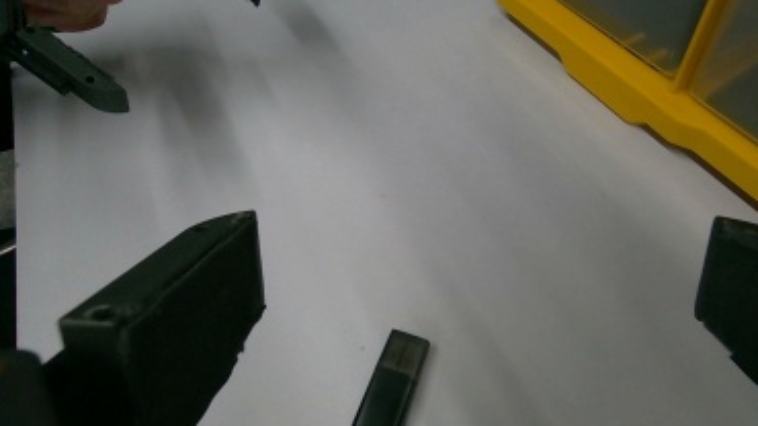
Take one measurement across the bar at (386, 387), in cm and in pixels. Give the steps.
True size ≈ 1.6 cm
Edges: (369, 381), (411, 398)
Size in pixels = √((411 - 369)² + (398 - 381)²) = 45 px
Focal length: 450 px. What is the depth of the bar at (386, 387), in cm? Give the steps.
Distance from the camera = focal length × true size / size in pixels = 450 × 1.6 / 45 = 16.0 cm
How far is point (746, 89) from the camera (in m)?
0.18
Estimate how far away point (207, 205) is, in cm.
22.9
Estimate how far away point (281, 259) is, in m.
0.21
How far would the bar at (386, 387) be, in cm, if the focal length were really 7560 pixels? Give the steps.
Distance from the camera = focal length × true size / size in pixels = 7560 × 1.6 / 45 = 268.8 cm
